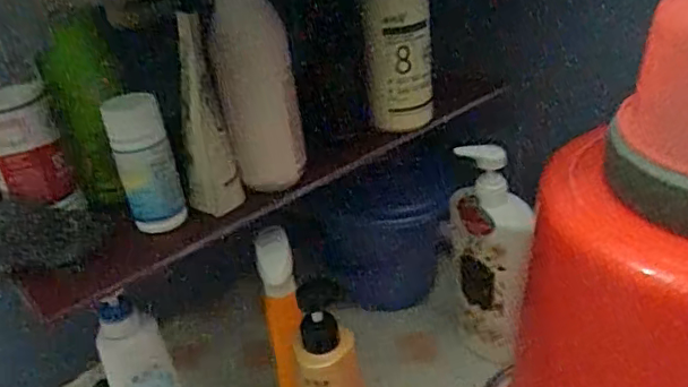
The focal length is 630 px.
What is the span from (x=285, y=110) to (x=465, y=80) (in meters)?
0.200

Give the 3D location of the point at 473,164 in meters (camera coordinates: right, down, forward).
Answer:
(0.150, -0.033, 0.729)

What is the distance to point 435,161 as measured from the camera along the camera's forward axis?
73.2 centimetres

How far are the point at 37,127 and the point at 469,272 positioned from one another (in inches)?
19.77

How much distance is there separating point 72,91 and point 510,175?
46.9cm

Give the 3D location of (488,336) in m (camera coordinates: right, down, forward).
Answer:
(0.182, 0.180, 0.794)

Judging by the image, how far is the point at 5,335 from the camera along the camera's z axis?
71.7cm

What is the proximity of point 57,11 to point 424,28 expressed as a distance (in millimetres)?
343

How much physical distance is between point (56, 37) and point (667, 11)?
0.466 meters

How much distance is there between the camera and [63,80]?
21.20 inches

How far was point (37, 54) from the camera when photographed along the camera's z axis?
52.5 cm

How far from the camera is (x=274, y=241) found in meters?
0.600

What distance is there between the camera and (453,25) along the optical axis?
2.055ft

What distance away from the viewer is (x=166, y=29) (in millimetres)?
497

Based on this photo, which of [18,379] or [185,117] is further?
[18,379]

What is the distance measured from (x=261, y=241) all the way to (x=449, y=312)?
0.330 meters

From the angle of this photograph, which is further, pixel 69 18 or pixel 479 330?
pixel 479 330

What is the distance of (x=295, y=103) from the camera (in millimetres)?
675

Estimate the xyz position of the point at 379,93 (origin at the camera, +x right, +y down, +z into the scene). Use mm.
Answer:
(37, -103, 650)

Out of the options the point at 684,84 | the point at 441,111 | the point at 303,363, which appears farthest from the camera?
the point at 441,111

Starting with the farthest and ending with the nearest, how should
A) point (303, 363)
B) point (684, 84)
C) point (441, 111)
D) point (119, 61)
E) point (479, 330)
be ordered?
1. point (479, 330)
2. point (441, 111)
3. point (303, 363)
4. point (119, 61)
5. point (684, 84)

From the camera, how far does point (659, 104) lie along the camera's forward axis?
0.478 meters

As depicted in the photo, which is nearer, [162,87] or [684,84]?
[684,84]
